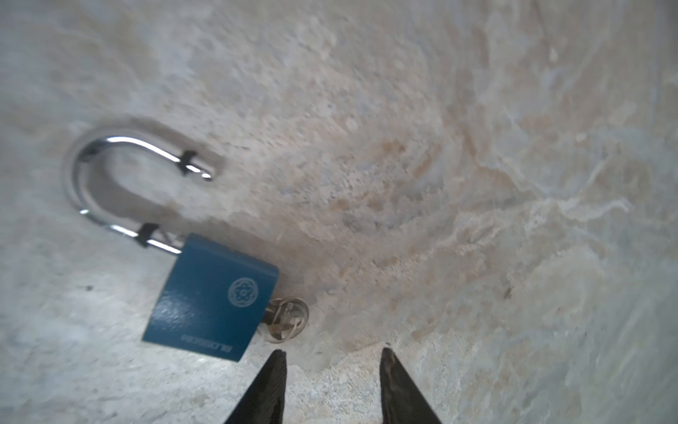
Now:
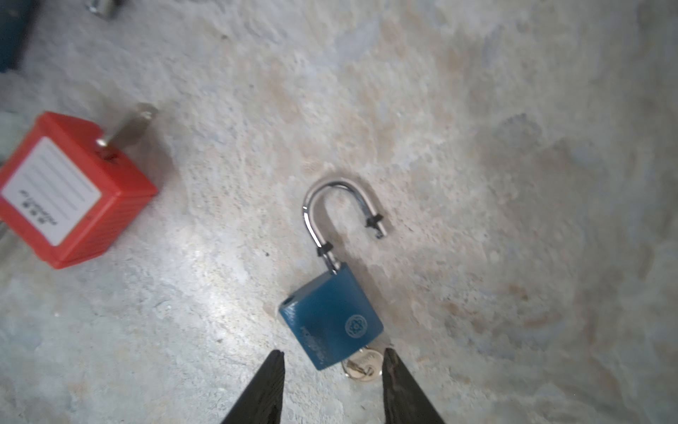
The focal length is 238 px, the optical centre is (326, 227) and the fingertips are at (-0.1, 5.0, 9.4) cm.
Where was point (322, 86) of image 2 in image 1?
out of view
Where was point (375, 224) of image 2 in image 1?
[189, 166]
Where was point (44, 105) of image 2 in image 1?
out of view
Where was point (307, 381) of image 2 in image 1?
[247, 373]
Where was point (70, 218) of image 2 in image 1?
out of view
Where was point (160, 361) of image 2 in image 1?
out of view
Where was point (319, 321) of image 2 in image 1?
[198, 315]
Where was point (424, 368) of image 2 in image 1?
[351, 278]
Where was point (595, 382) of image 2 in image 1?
[491, 186]
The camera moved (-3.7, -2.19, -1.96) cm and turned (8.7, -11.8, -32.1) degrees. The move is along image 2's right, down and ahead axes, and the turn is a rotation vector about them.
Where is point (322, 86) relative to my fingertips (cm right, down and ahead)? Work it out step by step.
Match in image 1: out of view, so can't triangulate
Depth by eye: about 10.5 cm
Right of the camera: about -0.2 cm
Down from the camera: about -5.9 cm
From the fingertips = (right, down, depth) - fingertips = (-0.2, -5.9, 10.5) - (-0.1, 5.0, 9.4) = (-0.1, -10.9, 1.1) cm
Between the fingers? no
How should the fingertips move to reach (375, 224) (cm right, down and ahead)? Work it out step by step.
Match in image 1: (189, 166)
Lens distortion: small
Without the rotation = (189, 166) rotated by (-8.7, 11.8, 32.1) degrees = (287, 161)
Parallax in x = 287 - 375 = -88 px
Pixels from centre = 287 - 326 = -39 px
Depth = (focal length * move right - pixels from centre * move ahead) / parallax = (238 * (-3.7) - (-39) * (-1.96)) / (-88) = (-880.6 - 76.44) / (-88) = -957.04 / (-88) = 10.9 cm
Right of the camera = (x - centre x) * depth / focal length = (375 - 326) * 10.9 / 238 = 2.2 cm
Down from the camera = (y - centre y) * depth / focal length = (224 - 227) * 10.9 / 238 = -0.1 cm
From the fingertips = (right, down, depth) - fingertips = (2.2, -0.1, 10.9) - (-0.1, 5.0, 9.4) = (2.3, -5.1, 1.5) cm
Between the fingers? no
